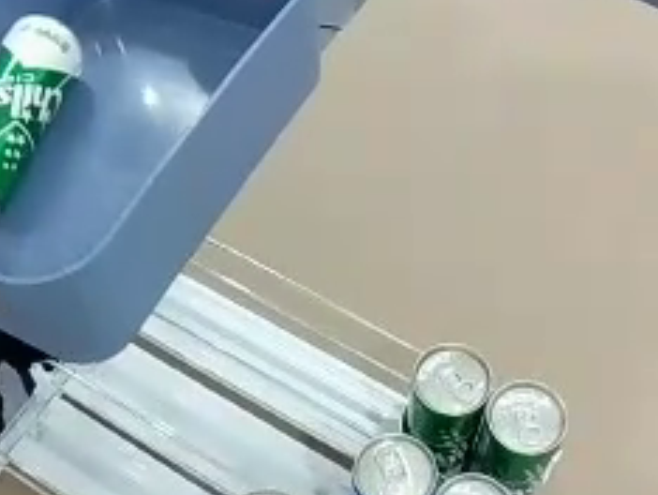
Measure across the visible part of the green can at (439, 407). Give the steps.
True size ≈ 4.7 cm
Edge pixels: (409, 399), (479, 418)
Size in the image = sqrt((479 - 409)^2 + (418 - 399)^2) = 73 px
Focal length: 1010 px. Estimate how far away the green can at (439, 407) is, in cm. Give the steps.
Distance from the camera = focal length * true size / size in the image = 1010 * 4.7 / 73 = 65.0 cm
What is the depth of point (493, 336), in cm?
81.3
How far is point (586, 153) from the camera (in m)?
0.898
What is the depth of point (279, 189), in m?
0.889
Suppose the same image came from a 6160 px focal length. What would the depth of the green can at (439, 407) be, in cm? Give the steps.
Distance from the camera = focal length * true size / size in the image = 6160 * 4.7 / 73 = 396.6 cm
